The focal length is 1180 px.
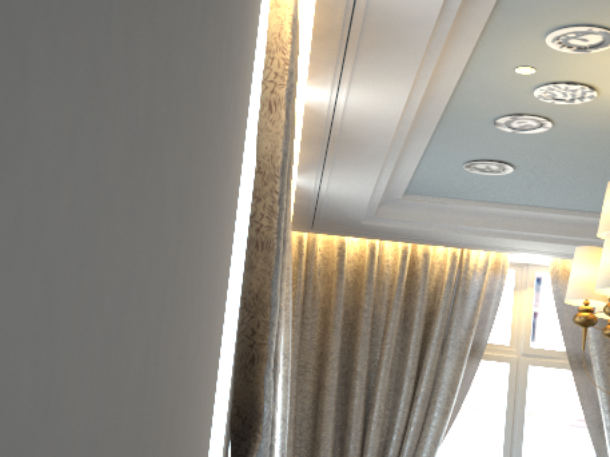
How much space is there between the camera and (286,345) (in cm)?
1074

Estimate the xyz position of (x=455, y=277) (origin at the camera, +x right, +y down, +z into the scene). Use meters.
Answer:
(1.55, 0.51, 12.57)

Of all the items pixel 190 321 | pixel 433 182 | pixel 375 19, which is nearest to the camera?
pixel 190 321

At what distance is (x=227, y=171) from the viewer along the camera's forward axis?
12.3ft

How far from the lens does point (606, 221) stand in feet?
25.6

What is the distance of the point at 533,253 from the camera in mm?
12450

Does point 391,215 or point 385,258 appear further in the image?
point 385,258

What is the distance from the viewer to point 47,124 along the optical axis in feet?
3.32

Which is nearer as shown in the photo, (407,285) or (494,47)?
(494,47)

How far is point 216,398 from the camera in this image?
5868 millimetres

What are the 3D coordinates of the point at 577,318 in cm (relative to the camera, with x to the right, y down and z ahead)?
(169, 57, 767)

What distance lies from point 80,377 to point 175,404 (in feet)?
4.52

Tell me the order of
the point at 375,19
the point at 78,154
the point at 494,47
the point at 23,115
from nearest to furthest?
the point at 23,115
the point at 78,154
the point at 375,19
the point at 494,47

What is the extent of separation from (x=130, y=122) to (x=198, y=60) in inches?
34.4

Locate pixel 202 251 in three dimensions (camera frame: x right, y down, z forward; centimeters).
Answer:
(-26, 6, 301)

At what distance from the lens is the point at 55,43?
1012mm

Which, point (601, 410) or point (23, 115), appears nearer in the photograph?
point (23, 115)

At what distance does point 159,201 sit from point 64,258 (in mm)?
782

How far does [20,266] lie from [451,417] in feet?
38.4

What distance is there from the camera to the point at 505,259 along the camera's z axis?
12696mm

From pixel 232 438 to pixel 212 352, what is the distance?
2.41 metres

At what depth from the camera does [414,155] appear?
33.4 feet

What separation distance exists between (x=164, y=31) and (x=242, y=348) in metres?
4.51
